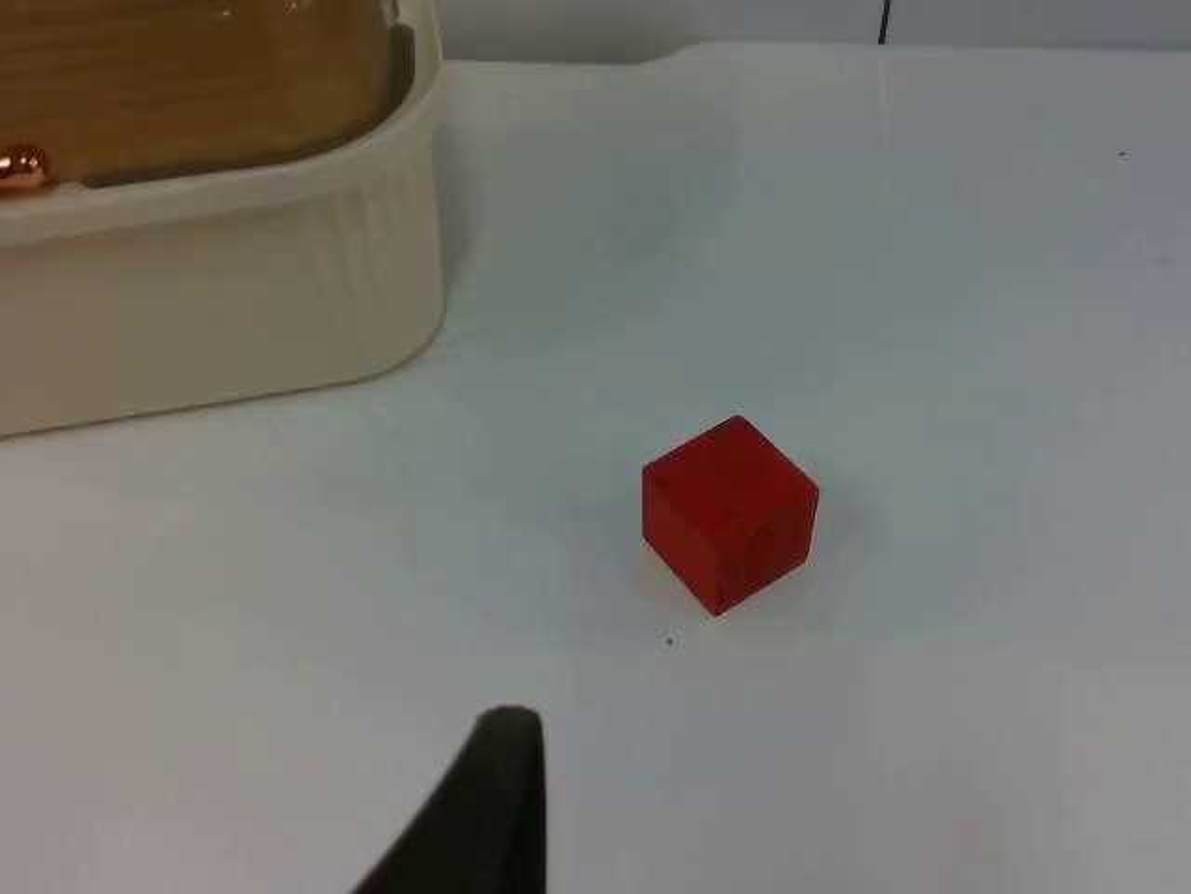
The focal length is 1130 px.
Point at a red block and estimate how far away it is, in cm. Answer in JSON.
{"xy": [730, 513], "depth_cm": 42.7}
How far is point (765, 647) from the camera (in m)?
0.443
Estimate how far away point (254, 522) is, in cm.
49.1
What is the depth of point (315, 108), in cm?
43.9
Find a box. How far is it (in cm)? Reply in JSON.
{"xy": [203, 298], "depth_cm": 47.6}
